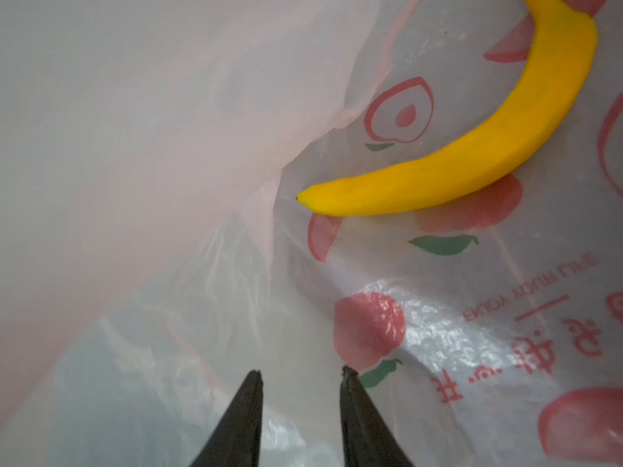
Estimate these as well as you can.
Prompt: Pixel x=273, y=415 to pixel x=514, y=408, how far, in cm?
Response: Somewhere around 17.5cm.

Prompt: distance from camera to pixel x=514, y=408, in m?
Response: 0.141m or so.

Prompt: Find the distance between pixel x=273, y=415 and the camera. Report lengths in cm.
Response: Close to 22.6cm.

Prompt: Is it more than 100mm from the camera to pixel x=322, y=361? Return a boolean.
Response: true

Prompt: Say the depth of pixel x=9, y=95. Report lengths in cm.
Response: I'd estimate 30.1cm.

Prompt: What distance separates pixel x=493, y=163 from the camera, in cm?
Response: Looks like 15.0cm.

